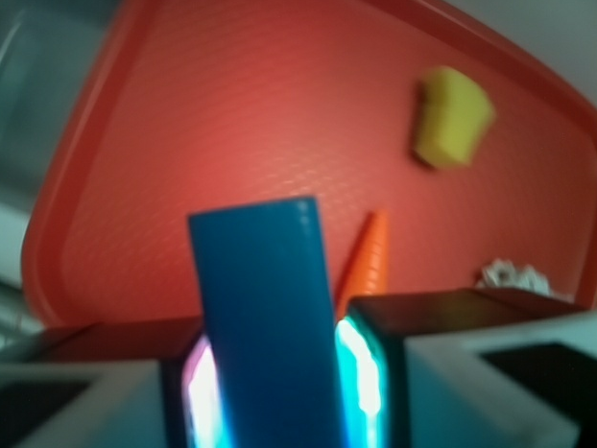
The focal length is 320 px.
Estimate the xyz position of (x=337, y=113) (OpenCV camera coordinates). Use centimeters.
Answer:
(2.5, -7.1, 20.4)

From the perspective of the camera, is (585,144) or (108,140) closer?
(108,140)

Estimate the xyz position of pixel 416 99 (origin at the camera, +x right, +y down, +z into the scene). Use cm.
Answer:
(7.9, -8.4, 21.3)

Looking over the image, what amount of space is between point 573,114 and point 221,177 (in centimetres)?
27.4

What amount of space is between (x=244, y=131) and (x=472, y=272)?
7.10 inches

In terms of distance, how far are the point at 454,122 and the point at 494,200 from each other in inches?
2.78

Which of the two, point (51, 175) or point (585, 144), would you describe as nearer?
point (51, 175)

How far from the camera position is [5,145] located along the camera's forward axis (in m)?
0.173

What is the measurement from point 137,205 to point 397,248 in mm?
165

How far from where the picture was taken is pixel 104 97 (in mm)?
174

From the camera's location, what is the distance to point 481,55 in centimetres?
22.0

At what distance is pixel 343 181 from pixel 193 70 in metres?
0.115

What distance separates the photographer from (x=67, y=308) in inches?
6.74

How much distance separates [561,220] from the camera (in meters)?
0.235

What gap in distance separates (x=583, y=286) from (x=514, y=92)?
16.0cm

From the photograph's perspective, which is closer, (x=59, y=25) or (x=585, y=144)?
(x=59, y=25)

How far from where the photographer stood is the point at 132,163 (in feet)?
0.596

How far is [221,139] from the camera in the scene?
7.51 inches

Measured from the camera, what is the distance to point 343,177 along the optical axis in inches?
8.03

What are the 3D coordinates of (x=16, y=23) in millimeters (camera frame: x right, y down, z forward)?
(-181, -131, 172)

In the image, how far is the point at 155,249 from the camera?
18.4cm
